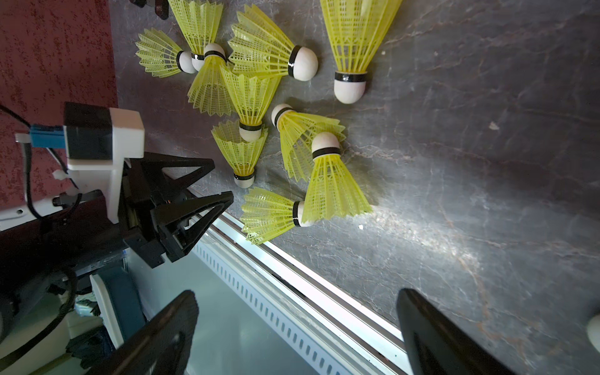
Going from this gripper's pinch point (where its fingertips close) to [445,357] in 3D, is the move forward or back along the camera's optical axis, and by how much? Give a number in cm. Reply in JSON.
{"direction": "back", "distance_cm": 2.8}

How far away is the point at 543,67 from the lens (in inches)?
5.04

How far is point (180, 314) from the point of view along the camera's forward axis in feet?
0.274

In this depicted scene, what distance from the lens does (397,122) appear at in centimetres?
17.9

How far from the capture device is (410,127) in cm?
17.4

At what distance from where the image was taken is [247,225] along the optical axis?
0.757 feet

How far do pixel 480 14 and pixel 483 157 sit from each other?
0.291 ft

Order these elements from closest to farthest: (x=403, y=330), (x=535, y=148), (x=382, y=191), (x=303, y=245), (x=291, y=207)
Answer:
(x=403, y=330) < (x=535, y=148) < (x=382, y=191) < (x=291, y=207) < (x=303, y=245)

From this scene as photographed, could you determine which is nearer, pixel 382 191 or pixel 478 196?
pixel 478 196

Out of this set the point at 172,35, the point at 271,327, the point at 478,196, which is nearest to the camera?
the point at 478,196

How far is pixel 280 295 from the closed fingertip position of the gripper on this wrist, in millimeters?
229

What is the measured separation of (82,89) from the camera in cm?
52.5

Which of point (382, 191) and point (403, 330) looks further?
point (382, 191)

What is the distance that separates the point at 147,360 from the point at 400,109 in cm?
20.6

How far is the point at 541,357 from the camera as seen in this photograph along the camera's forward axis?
151mm

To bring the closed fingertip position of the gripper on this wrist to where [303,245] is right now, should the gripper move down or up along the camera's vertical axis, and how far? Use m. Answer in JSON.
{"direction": "down", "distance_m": 0.021}

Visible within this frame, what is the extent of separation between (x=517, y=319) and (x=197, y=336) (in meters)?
0.580

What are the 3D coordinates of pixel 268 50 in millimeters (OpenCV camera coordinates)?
(-26, -117, 198)

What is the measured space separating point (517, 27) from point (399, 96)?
0.237 ft

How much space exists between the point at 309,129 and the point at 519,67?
0.146 metres

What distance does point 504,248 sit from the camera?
153 mm

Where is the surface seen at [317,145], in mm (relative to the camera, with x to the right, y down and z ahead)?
(19, -33, 193)

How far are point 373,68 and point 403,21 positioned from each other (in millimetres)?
36

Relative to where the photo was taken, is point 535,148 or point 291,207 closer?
point 535,148

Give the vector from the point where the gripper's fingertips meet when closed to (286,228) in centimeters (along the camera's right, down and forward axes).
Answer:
(-1.2, -0.3, 14.2)

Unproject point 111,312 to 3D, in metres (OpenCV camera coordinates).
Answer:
(-0.571, 0.371, 0.648)

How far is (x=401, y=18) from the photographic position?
166 mm
